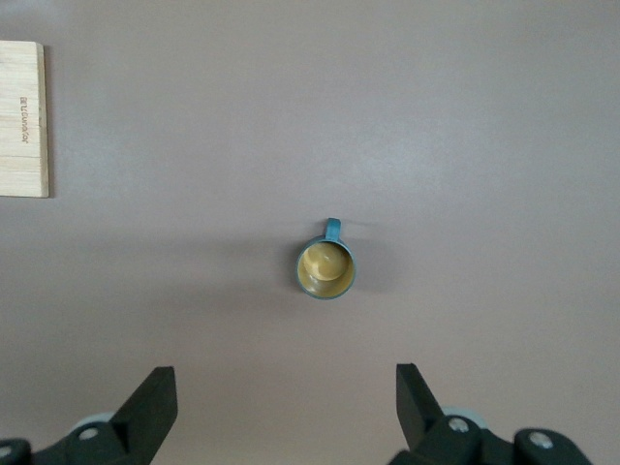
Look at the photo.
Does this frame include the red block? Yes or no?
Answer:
no
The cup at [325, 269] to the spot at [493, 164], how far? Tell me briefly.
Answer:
My estimate is 0.299 m.
